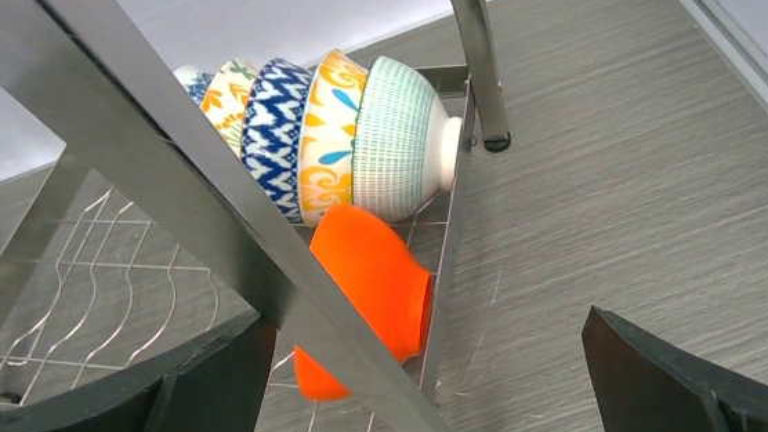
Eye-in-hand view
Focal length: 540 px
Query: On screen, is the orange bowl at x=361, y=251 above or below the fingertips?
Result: The orange bowl at x=361, y=251 appears above the fingertips in the image.
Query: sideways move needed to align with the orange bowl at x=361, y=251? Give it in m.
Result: About 0.035 metres left.
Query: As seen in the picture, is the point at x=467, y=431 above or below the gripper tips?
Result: In the picture, the point at x=467, y=431 is below the gripper tips.
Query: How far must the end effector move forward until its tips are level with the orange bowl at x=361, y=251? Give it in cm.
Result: 9.6 centimetres forward.
